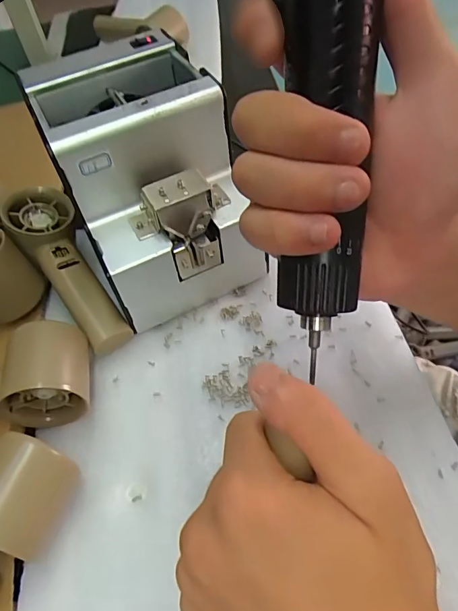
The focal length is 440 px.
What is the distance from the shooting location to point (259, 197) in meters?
0.170

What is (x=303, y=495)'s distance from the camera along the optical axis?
0.477 ft

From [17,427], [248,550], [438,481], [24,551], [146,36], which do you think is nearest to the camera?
[248,550]

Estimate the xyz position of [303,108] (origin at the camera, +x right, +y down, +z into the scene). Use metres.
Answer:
(0.026, -0.068, 0.151)

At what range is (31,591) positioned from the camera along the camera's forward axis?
0.253 metres

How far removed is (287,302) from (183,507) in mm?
173

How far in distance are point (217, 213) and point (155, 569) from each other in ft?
0.774

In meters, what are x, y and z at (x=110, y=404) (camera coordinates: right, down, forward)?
(-0.086, 0.072, 0.318)

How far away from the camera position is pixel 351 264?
17.0cm

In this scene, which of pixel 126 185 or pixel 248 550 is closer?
pixel 248 550

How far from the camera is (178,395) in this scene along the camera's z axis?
319 millimetres

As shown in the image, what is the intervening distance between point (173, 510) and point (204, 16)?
700mm

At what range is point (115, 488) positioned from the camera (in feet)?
0.944

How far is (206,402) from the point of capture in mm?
314

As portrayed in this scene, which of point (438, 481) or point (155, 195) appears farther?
point (155, 195)

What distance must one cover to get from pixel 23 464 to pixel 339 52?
0.253 m

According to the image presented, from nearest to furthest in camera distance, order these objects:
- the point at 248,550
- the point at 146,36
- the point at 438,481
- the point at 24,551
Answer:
the point at 248,550 < the point at 24,551 < the point at 438,481 < the point at 146,36

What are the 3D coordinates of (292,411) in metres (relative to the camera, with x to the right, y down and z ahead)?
(0.022, 0.037, 0.153)

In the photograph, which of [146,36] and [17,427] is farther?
[146,36]

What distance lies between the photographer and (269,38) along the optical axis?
0.163 m

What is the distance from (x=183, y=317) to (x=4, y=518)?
183 millimetres

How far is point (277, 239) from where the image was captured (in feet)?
0.543

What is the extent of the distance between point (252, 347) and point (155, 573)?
16.1cm
